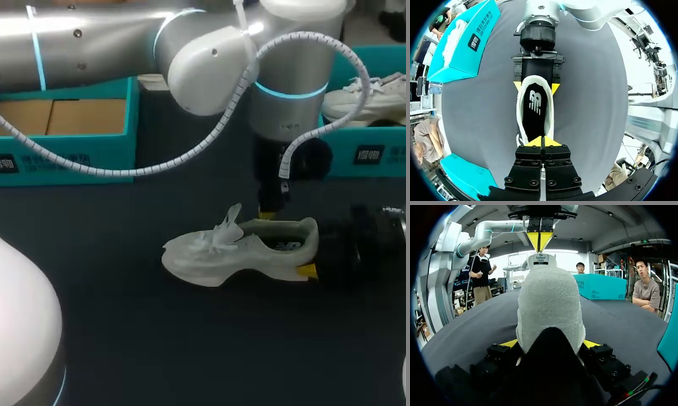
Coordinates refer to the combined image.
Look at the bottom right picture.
Need to know the nearer one: the surface at (572, 326) or the surface at (496, 246). surface at (572, 326)
How far away from the viewer does the surface at (608, 290) sit, in inches? No need to be exact. Just the number. 16
What's the depth of the surface at (610, 303) in this frame, in inches? No need to be exact. Just the number. 15
For this photo, is the surface at (497, 248) or the surface at (555, 286) closer to the camera? surface at (555, 286)
How far off is the surface at (608, 347) from whoever took this picture, in inches? No need to be exact. Just the number. 3
How far is the surface at (608, 347) from the surface at (572, 326), in inches? No need to be exact. Just the number. 2
